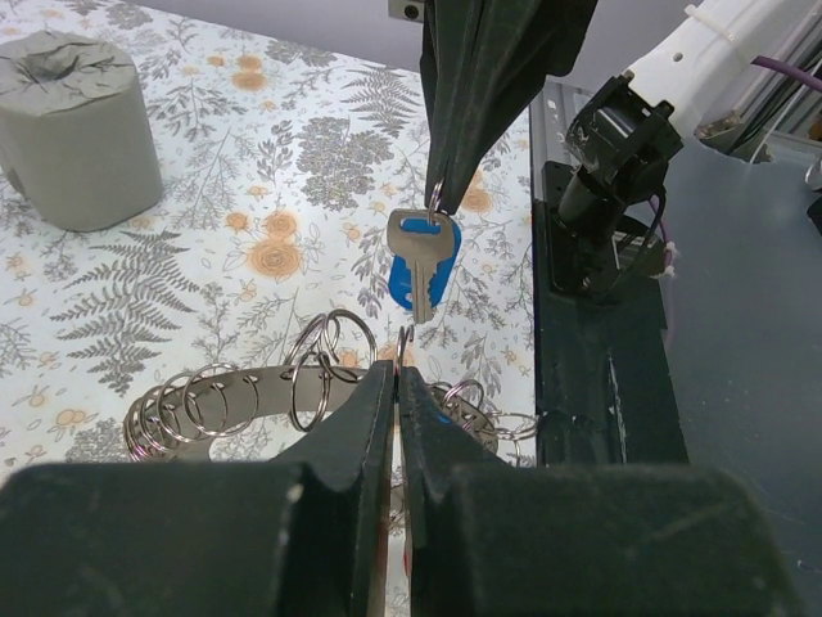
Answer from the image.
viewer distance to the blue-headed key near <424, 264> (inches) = 7.3
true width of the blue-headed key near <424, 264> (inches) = 0.9
